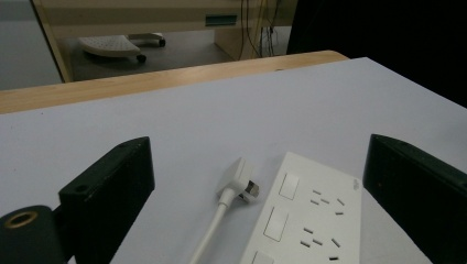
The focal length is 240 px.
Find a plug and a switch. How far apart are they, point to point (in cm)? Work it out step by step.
Plug: at (236, 182), depth ~ 21.7 cm
Switch: at (278, 219), depth ~ 20.4 cm
Gap in the image plane ~ 4.6 cm
Depth gap = 21.7 - 20.4 = 1.3 cm
Straight-line distance = sqrt(gap in the image plane**2 + depth gap**2) = sqrt(4.6**2 + 1.3**2) = 4.8 cm
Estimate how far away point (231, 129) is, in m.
0.33
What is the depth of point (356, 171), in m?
0.29
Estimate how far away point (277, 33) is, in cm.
172.2
